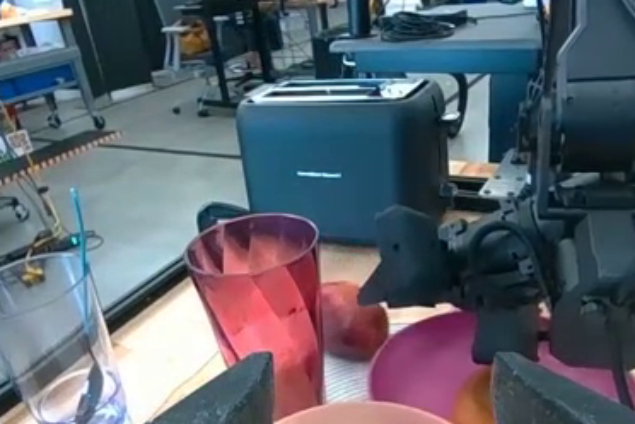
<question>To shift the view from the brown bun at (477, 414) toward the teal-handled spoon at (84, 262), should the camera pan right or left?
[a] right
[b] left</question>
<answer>b</answer>
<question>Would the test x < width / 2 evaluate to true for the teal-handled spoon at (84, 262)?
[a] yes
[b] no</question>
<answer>a</answer>
